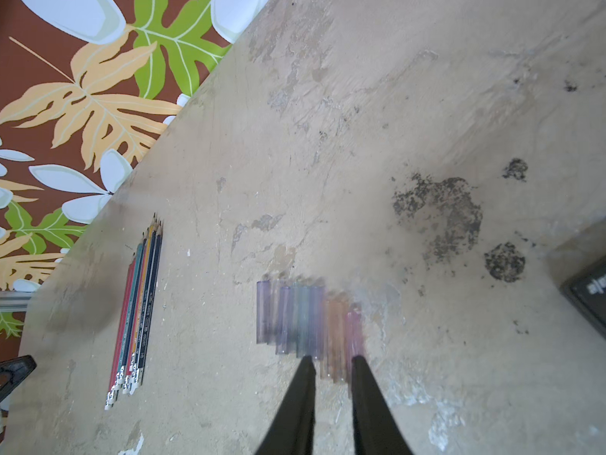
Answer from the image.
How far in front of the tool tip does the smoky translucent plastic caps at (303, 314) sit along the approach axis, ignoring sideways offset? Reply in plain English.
The fingertips would draw level with the smoky translucent plastic caps at (303, 314) after a forward move of 8.3cm.
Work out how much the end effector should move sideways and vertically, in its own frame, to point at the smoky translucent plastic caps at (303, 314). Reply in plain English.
To line the gripper up with the smoky translucent plastic caps at (303, 314) in its own frame, it should move 2.2cm left and 5.6cm down.
